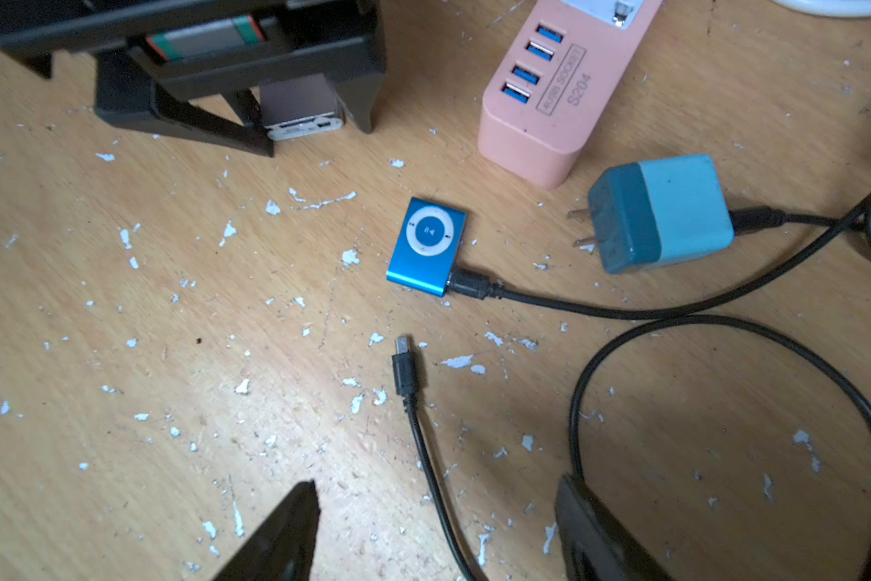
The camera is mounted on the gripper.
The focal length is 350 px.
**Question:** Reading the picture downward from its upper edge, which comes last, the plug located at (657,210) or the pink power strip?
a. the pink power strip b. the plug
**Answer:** b. the plug

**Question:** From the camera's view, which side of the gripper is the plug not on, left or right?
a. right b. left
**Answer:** b. left

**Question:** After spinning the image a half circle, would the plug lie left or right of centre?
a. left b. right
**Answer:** a. left

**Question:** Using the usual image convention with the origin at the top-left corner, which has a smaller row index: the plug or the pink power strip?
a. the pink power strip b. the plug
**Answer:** a. the pink power strip

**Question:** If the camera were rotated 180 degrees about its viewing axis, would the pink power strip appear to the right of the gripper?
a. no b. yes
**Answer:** a. no

